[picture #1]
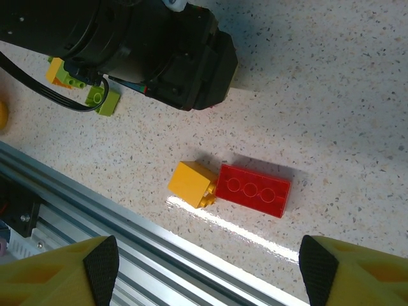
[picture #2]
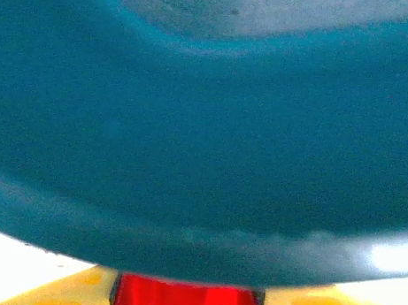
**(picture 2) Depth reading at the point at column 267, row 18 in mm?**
81

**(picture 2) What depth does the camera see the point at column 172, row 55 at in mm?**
80

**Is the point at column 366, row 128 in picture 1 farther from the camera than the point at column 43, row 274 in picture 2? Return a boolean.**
True

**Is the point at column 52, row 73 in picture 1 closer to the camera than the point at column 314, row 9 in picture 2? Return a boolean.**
False

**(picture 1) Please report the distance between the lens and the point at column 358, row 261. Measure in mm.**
69

